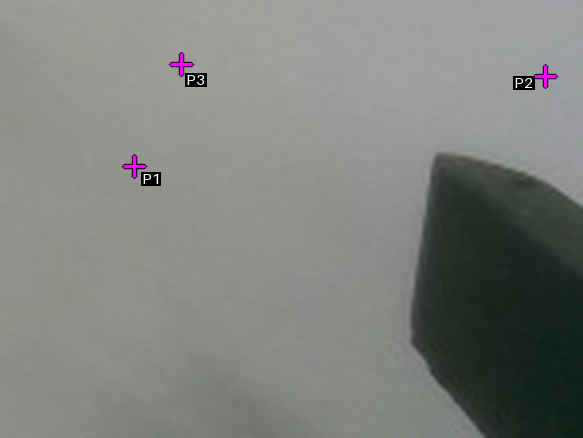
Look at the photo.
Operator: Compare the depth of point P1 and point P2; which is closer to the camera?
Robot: point P1
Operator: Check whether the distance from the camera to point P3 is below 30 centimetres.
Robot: yes
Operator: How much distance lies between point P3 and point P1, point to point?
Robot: The distance is about 3.0 centimetres.
